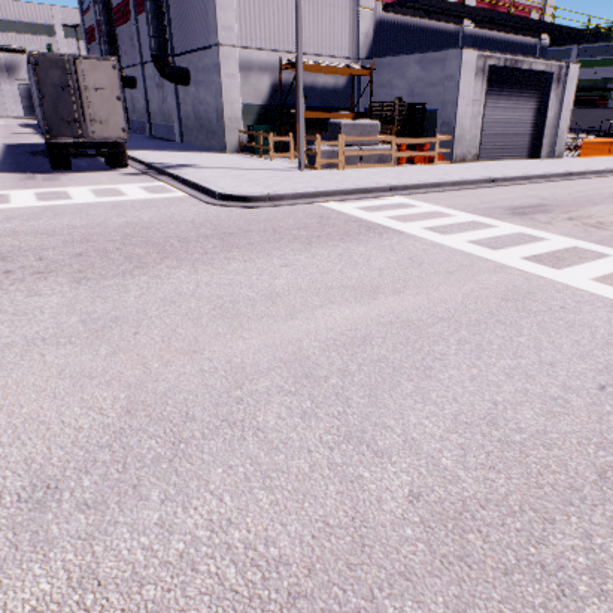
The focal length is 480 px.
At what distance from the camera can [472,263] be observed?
827 centimetres

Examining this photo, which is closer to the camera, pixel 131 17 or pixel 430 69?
pixel 430 69

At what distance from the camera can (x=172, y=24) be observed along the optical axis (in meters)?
28.9

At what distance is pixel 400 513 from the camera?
3139 mm

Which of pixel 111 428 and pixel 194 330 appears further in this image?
pixel 194 330

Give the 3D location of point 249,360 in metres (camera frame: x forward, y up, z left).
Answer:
(5.17, -0.57, 0.57)

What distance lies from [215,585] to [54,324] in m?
4.40

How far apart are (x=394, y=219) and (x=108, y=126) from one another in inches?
500

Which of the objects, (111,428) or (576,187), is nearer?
(111,428)

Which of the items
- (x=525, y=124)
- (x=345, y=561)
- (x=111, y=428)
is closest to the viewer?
(x=345, y=561)

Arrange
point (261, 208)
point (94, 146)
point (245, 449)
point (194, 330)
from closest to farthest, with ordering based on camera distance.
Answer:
point (245, 449) → point (194, 330) → point (261, 208) → point (94, 146)

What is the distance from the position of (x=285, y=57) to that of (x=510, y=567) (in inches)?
1044

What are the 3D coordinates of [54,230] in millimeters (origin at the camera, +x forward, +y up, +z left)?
(10589, 1575, 5135)

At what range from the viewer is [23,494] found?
138 inches

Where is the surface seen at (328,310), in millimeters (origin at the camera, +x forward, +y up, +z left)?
(6365, -61, -325)

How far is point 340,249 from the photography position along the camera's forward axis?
9.13m

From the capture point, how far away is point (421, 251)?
9.01 metres

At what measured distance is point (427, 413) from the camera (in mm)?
4155

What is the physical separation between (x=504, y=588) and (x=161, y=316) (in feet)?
16.2

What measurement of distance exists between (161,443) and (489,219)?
10204mm

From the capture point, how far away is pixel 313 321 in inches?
239

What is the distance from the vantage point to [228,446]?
3873mm

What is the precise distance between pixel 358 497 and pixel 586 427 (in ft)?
7.06
